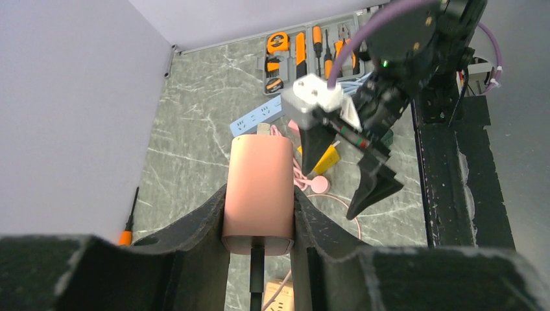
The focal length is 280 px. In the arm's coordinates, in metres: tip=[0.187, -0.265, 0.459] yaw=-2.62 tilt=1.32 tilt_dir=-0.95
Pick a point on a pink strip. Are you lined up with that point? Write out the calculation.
Pink strip: pixel (258, 194)
Spot straight below the gripper: (262, 190)
Gap right in the image ≈ 0.014 m
Gap up in the image ≈ -0.014 m
Image right, in the arm's axes = (cos(yaw), sin(yaw)) = (cos(-2.62), sin(-2.62)) = (-0.867, -0.498)
Image up, in the arm's axes = (-sin(yaw), cos(yaw)) = (0.498, -0.867)
Move = gap right × image right + gap up × image up = 0.014 × (-0.867, -0.498) + (-0.014) × (0.498, -0.867) = (-0.019, 0.005) m
New position = tip + move = (0.187, -0.265) + (-0.019, 0.005) = (0.168, -0.260) m
Distance to move = √((-0.019)² + 0.005²) = 0.01965 m
Lined up (within 0.02 m)? 0.01965 < 0.02, so yes
